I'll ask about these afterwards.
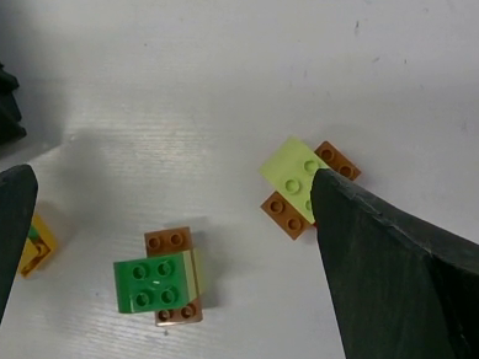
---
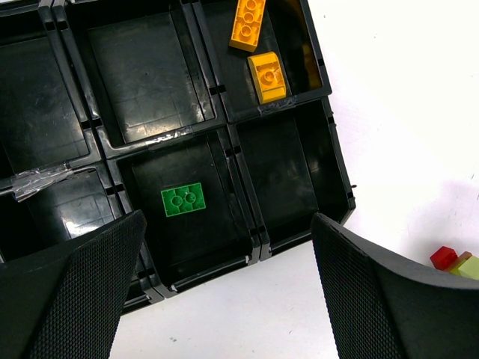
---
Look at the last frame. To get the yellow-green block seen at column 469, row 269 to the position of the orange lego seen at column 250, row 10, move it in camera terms 316 millimeters to the left, 330 millimeters up and 65 millimeters back.
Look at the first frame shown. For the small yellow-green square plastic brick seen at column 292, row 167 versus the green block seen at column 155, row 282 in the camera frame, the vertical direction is up.
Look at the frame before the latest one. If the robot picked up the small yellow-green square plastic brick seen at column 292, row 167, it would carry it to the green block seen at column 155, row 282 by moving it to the left in the frame.
